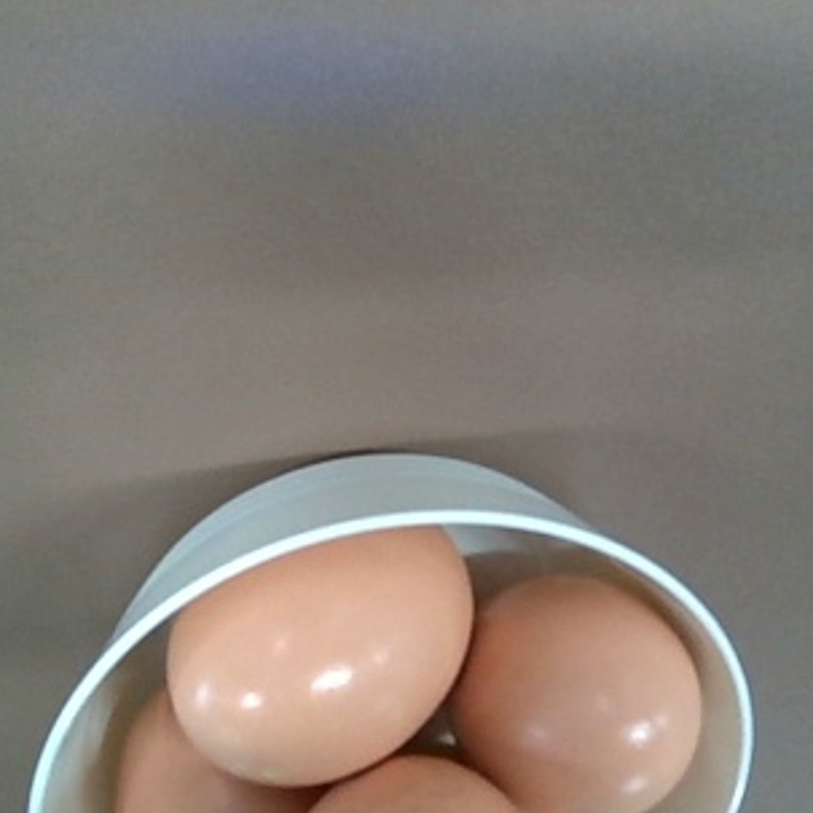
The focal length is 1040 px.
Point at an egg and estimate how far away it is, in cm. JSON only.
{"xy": [304, 666], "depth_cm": 14.5}
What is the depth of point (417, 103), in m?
0.160
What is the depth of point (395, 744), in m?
0.159
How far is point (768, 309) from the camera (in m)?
0.191
